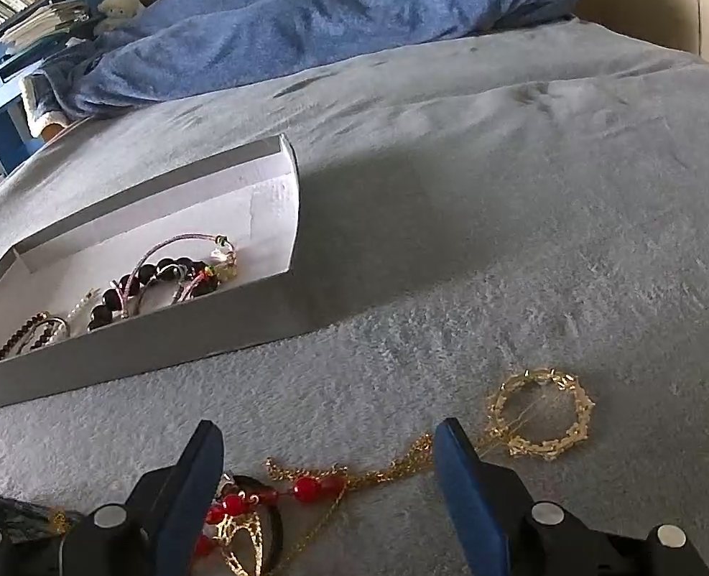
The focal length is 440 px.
<question>what depth is the spot at (73, 535) at
In inches, please.</question>
<answer>2 inches</answer>
<question>What distance is the spot at (633, 253) from the camera at, in inches?</question>
<answer>8 inches</answer>
<question>How far off is the spot at (490, 470) from whoever took this picture, in inches?</question>
<answer>4 inches</answer>
<question>Give me the depth of the spot at (348, 360). In inches, please.</question>
<answer>7 inches</answer>
<question>Note to self: check how much farther the spot at (606, 76) is from the camera than the spot at (159, 284). In inches, please.</question>
<answer>7 inches</answer>
<question>Between the spot at (348, 360) and the spot at (159, 284), how far is it, in inches?</question>
<answer>6 inches</answer>
<question>is the camera less than 20 inches away from the spot at (485, 328)</question>
<answer>yes</answer>
